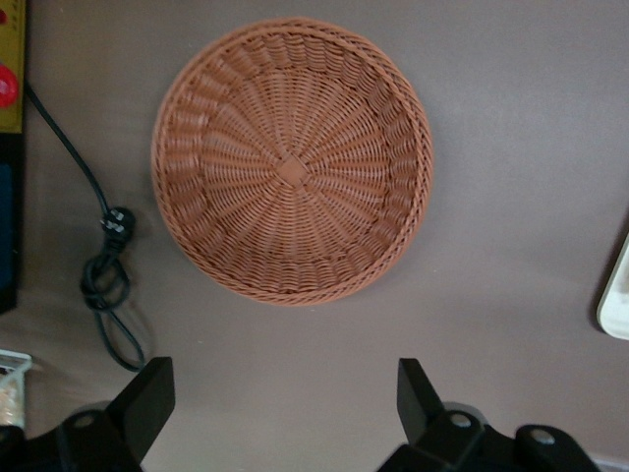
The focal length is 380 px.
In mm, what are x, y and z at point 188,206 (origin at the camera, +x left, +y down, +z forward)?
(146, -39, 432)

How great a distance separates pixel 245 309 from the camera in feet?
1.627

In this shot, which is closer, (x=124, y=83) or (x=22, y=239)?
(x=124, y=83)

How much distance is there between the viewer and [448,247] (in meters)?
0.460

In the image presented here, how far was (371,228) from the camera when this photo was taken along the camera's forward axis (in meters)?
0.440

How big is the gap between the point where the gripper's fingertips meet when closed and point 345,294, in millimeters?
262

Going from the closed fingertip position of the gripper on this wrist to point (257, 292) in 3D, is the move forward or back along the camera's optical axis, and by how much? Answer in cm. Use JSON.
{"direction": "forward", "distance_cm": 26.4}

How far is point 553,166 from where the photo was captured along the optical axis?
430mm

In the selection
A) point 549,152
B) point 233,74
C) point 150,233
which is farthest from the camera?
point 150,233

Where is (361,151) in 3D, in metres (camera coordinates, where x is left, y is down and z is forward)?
(-0.049, -0.100, 0.426)

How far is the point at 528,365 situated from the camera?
493 millimetres

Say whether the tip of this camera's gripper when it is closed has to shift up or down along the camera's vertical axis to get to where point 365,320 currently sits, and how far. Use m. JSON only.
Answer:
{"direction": "down", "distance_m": 0.049}

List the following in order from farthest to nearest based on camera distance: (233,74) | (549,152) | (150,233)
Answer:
(150,233)
(549,152)
(233,74)

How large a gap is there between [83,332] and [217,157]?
31.3cm

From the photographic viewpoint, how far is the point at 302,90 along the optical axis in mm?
415

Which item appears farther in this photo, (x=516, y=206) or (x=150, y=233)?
(x=150, y=233)

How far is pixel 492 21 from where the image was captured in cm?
39.8

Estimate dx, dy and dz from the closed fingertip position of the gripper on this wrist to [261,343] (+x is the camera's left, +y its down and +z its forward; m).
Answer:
(0.062, 0.084, 0.344)

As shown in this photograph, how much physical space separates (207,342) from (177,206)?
19.7cm

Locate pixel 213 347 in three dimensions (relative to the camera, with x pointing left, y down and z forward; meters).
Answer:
(0.140, 0.144, 0.513)

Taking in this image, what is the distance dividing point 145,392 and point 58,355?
52.1cm

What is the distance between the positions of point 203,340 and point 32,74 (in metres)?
0.378

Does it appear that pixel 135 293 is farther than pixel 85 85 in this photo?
Yes

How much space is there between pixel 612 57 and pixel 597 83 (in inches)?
1.05

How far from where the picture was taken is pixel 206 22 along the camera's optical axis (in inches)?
16.31

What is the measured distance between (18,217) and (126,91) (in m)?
0.213

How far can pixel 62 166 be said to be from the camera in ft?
1.518
